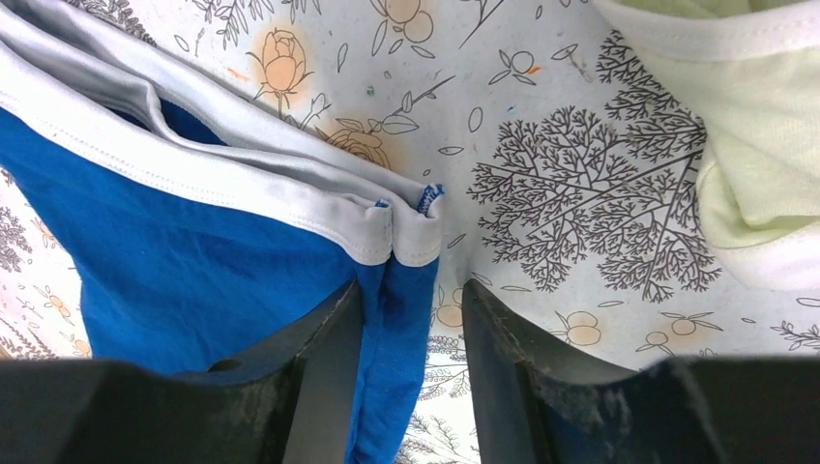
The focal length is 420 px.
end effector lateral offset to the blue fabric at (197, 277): Left by 8.9 cm.
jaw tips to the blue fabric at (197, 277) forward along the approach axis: 1.6 cm.
